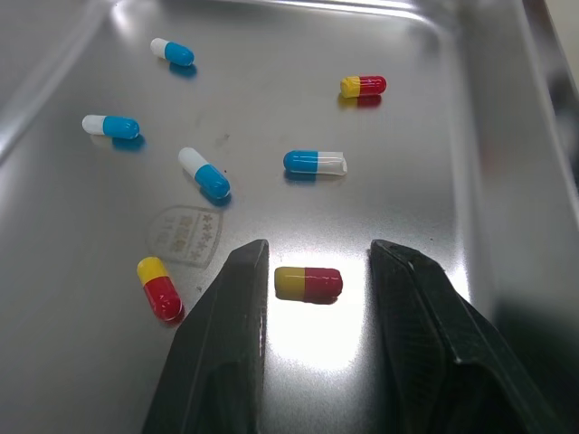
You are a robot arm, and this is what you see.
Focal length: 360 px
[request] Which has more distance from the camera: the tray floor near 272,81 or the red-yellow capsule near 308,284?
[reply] the tray floor
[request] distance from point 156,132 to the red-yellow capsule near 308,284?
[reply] 0.079 m
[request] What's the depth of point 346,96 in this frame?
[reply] 0.137 m
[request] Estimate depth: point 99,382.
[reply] 0.087 m
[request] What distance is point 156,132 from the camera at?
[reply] 0.129 m
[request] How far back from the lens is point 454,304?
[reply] 0.068 m
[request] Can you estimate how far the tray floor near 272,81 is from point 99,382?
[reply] 0.117 m
